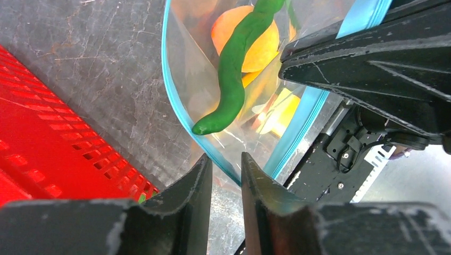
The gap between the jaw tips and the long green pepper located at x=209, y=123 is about 0.03 meters.
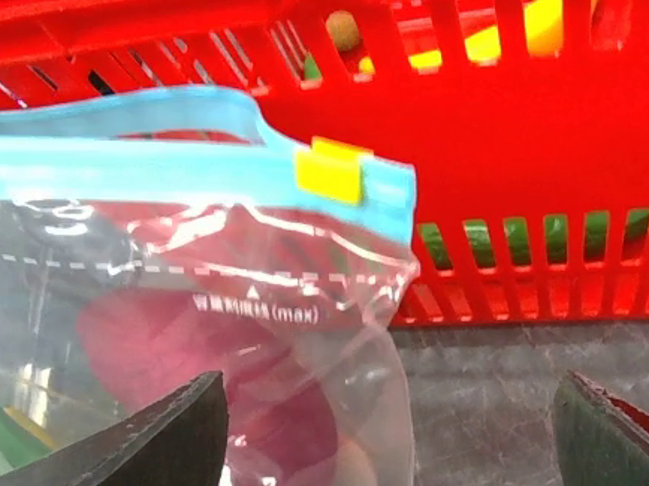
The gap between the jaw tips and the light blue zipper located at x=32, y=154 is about 0.09 meters.
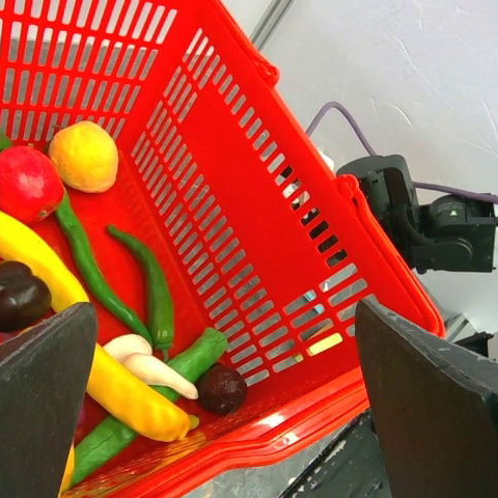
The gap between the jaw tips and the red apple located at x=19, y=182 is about 0.35 meters.
